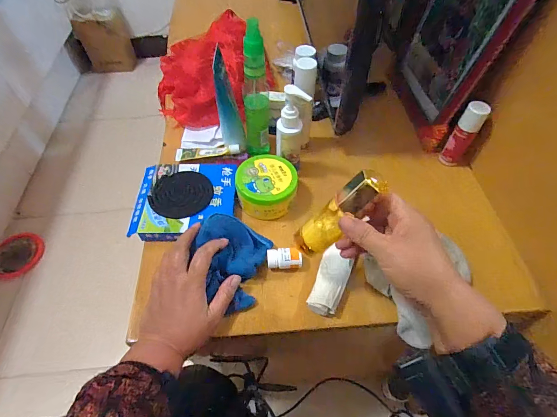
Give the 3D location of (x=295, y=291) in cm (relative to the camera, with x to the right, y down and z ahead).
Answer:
(2.3, 11.6, 45.2)

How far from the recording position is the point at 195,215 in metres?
0.494

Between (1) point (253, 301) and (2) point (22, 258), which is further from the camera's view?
(2) point (22, 258)

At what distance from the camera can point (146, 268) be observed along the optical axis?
1.489 ft

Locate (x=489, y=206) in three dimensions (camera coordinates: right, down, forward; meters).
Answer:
(0.353, -0.004, 0.543)

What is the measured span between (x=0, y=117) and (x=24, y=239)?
447 millimetres

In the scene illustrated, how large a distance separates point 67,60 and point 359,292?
195.9 cm

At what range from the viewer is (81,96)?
1.824 metres

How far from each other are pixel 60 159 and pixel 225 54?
1.182 m

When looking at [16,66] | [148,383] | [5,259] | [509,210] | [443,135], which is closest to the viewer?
[148,383]

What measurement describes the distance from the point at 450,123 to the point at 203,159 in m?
0.429

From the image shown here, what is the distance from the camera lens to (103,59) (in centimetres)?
188.2

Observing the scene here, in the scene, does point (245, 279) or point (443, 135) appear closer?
point (245, 279)

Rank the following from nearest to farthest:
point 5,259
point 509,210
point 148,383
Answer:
point 148,383
point 509,210
point 5,259

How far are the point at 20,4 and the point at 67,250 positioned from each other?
1.069 metres

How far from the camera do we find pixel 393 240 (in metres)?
0.312

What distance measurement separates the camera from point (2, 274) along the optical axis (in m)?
1.125

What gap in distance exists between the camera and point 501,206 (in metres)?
0.527

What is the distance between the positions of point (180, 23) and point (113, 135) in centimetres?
87.1

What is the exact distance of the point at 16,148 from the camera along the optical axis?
1.231 metres

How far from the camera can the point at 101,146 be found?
1.528 m

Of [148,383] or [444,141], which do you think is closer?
[148,383]

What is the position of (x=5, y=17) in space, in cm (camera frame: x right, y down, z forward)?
(-107.7, -75.3, 127.7)
